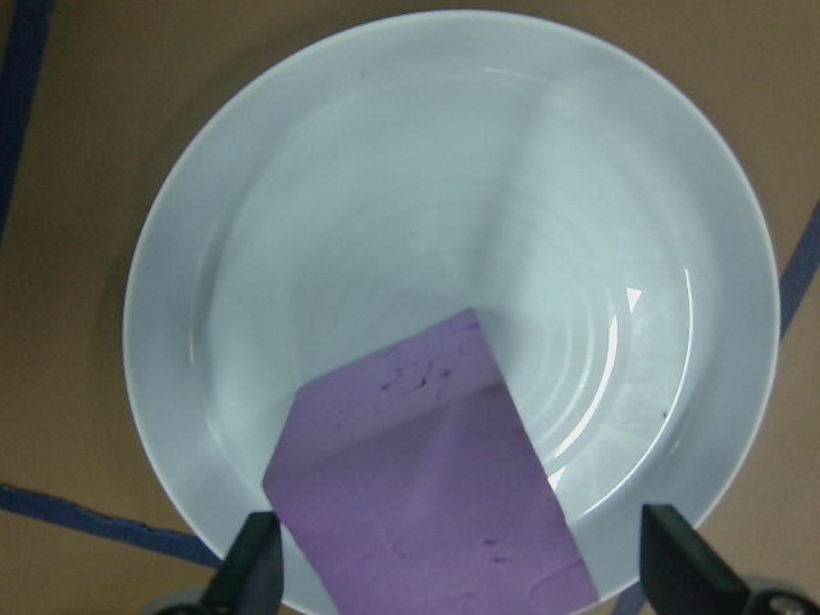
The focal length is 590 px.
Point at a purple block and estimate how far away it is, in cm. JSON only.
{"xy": [405, 479], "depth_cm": 13.5}
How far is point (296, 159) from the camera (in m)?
0.172
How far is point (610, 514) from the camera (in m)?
0.204
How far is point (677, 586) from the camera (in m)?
0.126
